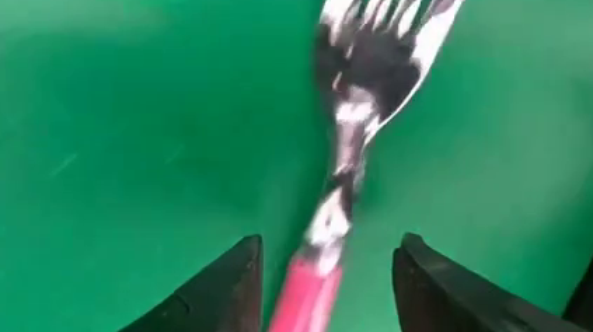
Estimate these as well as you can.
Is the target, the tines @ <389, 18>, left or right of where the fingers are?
right
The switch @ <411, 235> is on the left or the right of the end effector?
I can't tell, because I don't see any switch.
